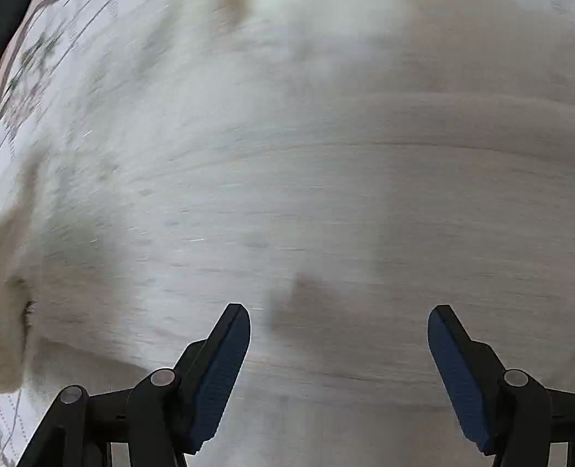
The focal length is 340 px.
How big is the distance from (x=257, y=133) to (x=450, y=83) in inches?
3.53

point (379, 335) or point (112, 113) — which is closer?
point (379, 335)

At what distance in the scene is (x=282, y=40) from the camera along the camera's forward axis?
0.148 metres

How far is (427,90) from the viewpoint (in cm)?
12.9

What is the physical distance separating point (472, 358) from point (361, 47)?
0.137 metres

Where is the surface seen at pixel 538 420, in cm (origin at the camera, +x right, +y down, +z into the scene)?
(5.2, 4.2, 5.0)

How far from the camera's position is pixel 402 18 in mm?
136

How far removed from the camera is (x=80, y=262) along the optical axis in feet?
0.531

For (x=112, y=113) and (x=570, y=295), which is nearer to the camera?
(x=570, y=295)

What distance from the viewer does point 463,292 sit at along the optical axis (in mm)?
115

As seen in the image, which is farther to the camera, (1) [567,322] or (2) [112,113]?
(2) [112,113]

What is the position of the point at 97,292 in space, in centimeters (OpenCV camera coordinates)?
(-10.1, 3.1, 15.6)

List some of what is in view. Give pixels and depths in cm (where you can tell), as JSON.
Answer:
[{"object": "white quilted sheet", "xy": [66, 32]}, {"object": "fuzzy white sweater", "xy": [340, 157], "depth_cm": 13.4}]

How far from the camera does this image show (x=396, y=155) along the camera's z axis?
0.129 m

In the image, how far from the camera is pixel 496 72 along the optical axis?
0.402ft

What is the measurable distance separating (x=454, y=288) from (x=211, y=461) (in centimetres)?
13.5

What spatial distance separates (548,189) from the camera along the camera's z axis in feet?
0.364

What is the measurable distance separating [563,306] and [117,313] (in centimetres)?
20.5
